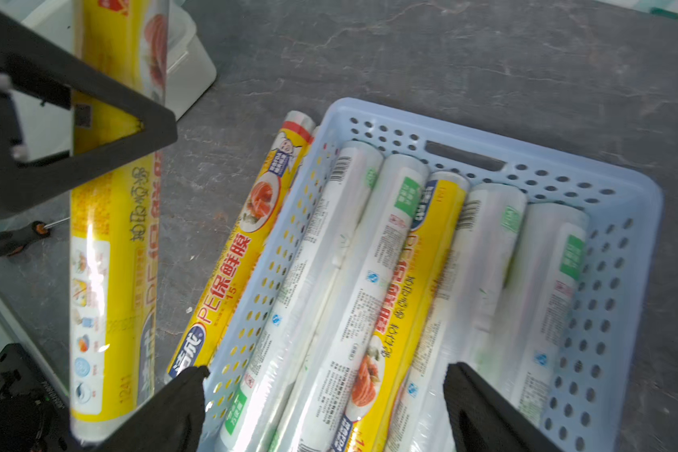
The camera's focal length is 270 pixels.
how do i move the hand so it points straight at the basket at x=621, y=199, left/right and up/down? 22.3 cm to the right, 1.9 cm up
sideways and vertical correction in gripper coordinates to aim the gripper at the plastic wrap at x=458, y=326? 11.1 cm to the right, 7.5 cm down
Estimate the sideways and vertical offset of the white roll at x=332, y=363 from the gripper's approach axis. 0.7 cm to the right, 10.7 cm down
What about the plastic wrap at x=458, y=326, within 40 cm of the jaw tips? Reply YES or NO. YES
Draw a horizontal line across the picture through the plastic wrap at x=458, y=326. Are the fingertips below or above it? below
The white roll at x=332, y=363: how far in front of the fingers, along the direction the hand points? 9.7 cm
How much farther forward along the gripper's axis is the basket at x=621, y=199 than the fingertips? 13.0 cm
